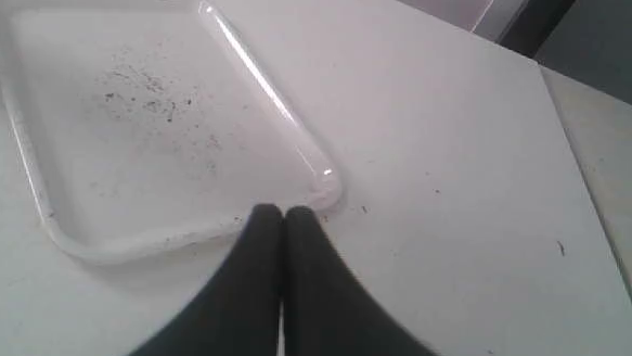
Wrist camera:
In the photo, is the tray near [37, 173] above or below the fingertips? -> above
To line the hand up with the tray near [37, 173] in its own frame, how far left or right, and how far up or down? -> left 13.6 cm; down 6.9 cm
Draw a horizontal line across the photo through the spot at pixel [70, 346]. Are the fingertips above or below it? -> above
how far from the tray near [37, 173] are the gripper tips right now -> 22.8 cm
